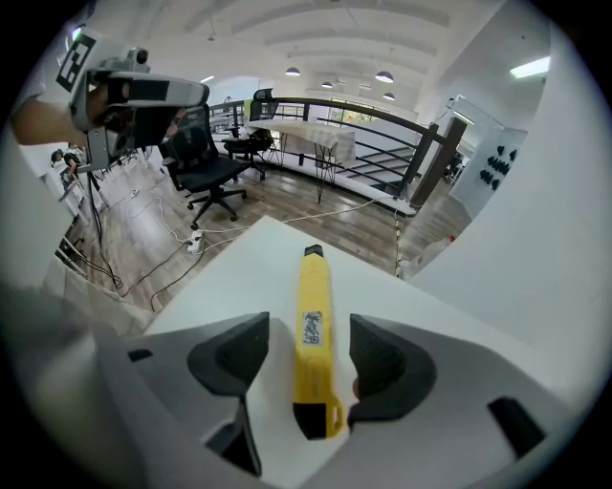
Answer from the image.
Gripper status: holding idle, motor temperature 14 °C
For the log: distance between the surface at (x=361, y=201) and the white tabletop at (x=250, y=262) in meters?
1.85 m
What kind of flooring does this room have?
wood-look planks
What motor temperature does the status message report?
14 °C
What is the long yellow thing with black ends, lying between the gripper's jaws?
a utility knife
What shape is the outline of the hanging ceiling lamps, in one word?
round
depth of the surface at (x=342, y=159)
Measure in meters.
1.30 m
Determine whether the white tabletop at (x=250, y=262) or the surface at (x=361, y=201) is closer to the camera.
The white tabletop at (x=250, y=262)
